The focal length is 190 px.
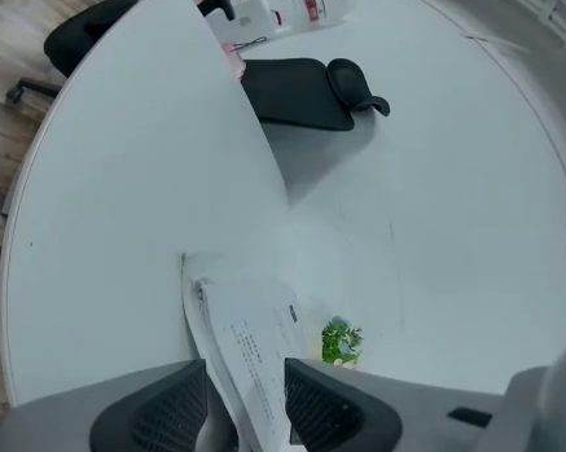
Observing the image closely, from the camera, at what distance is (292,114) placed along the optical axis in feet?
1.838

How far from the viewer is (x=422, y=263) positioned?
1.757 feet

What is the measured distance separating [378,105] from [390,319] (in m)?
0.681

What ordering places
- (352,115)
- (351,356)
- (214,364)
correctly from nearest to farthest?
(214,364)
(351,356)
(352,115)

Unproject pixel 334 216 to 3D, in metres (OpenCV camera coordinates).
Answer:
(0.165, -0.031, 0.633)

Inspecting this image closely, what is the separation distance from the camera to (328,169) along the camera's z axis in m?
0.690

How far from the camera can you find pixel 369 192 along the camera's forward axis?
63.5 cm

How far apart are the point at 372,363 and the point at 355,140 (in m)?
0.736

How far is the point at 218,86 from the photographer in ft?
0.750

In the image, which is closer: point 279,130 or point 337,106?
point 337,106

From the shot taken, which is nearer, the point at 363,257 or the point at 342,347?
the point at 342,347

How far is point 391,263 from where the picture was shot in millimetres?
555

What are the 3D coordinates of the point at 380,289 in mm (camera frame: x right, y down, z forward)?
(290, 175, 538)

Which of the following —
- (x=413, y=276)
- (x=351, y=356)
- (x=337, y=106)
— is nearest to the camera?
(x=351, y=356)

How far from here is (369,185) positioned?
641 mm

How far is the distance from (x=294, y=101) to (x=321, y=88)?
146 millimetres

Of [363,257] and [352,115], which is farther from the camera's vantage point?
[352,115]

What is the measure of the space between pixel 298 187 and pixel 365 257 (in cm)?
31.8

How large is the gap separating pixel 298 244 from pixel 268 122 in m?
0.378

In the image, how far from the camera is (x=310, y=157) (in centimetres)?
71.9

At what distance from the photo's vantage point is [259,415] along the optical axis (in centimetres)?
8.9

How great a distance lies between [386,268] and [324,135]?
518 mm

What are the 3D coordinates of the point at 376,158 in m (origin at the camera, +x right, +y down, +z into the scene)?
(0.322, -0.238, 0.666)
